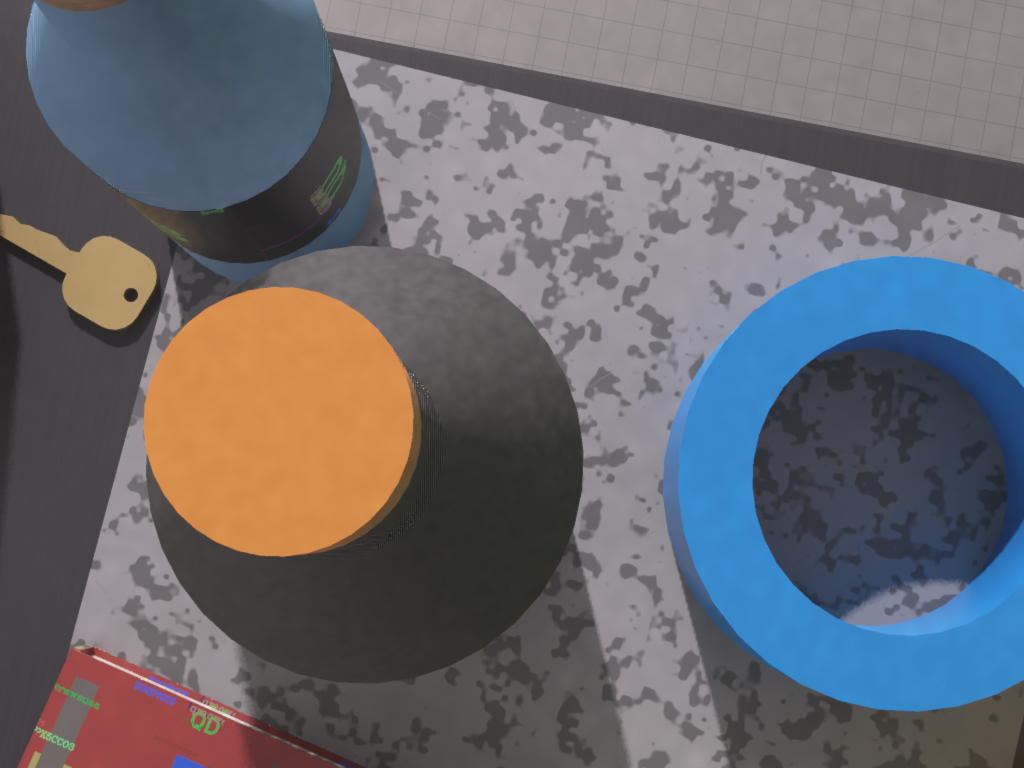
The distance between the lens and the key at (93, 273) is 506 millimetres.
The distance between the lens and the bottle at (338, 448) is 204 millimetres.
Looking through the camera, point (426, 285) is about 305 millimetres away.
